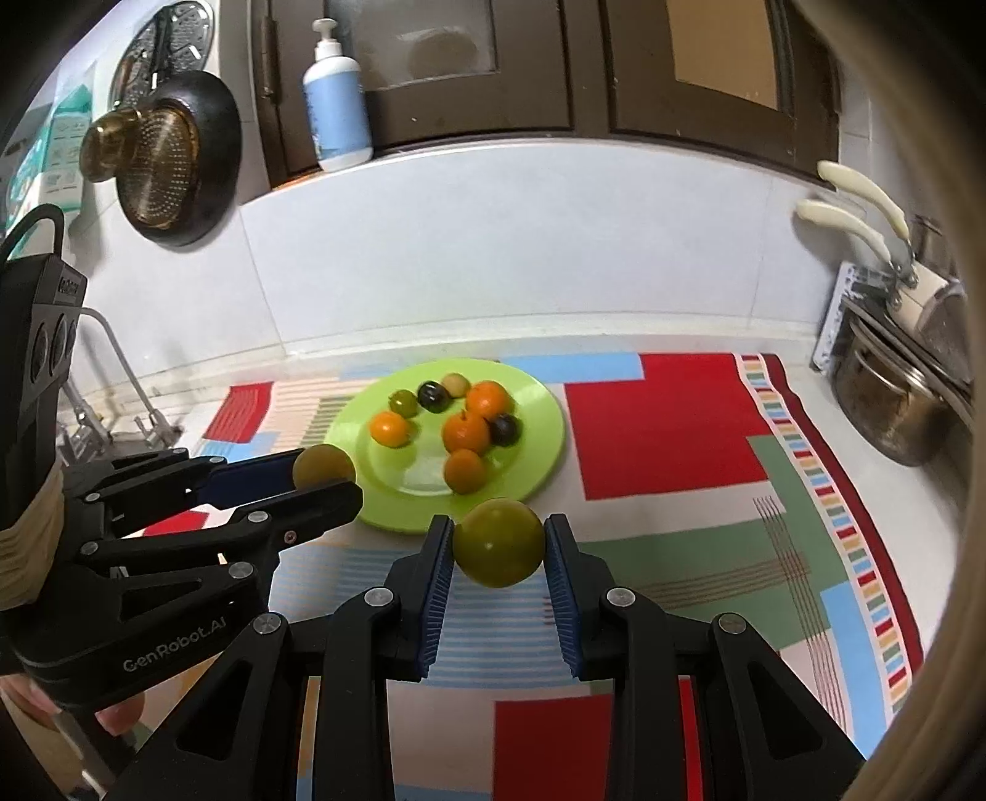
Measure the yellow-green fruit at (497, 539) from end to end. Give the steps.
Physical size ≈ 2.7 cm
Endpoints: (473, 508), (526, 578)
Size in the image = √((526 − 473)² + (578 − 508)²) = 88 px
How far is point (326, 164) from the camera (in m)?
0.289
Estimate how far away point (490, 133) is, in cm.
31.8
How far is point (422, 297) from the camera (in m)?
0.382
